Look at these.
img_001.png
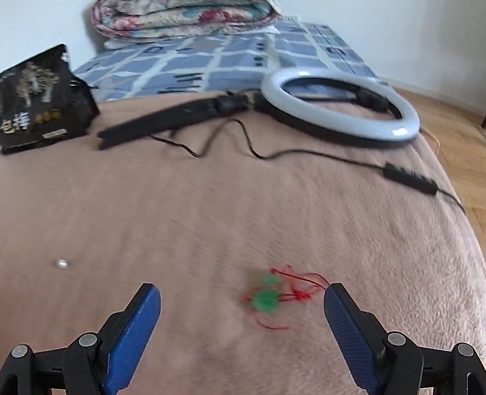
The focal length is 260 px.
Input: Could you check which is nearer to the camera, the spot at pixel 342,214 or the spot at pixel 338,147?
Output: The spot at pixel 342,214.
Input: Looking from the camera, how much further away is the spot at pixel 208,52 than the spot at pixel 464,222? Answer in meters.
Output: About 0.436 m.
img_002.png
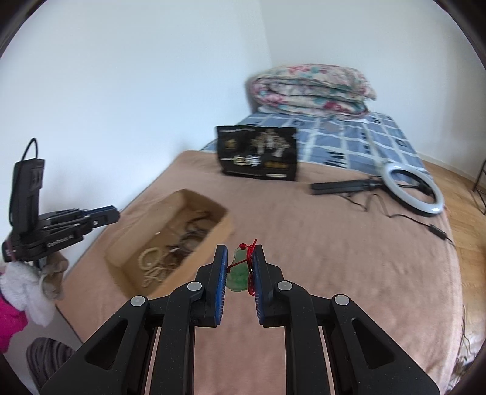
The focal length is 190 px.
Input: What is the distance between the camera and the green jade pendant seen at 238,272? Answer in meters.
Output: About 0.109 m.
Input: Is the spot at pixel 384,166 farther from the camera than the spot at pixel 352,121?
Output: No.
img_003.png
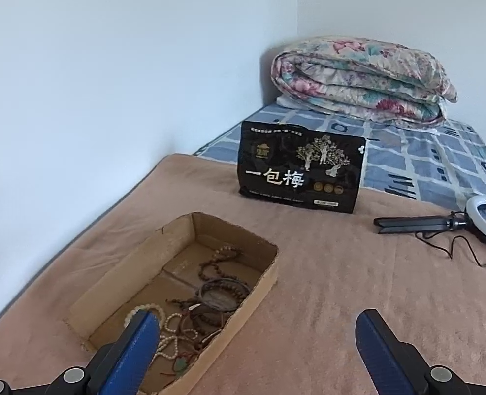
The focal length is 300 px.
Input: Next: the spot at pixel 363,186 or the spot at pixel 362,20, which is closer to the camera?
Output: The spot at pixel 363,186.
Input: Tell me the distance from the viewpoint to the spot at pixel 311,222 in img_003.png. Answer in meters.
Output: About 0.545 m.
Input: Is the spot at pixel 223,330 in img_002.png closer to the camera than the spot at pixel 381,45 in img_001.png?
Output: Yes.
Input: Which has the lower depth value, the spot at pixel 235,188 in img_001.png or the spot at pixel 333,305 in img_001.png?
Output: The spot at pixel 333,305 in img_001.png.
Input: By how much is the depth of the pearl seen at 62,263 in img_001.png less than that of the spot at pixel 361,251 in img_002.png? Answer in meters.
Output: 0.120 m.
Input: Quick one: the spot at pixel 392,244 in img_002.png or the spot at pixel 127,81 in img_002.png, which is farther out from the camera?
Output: The spot at pixel 127,81 in img_002.png.
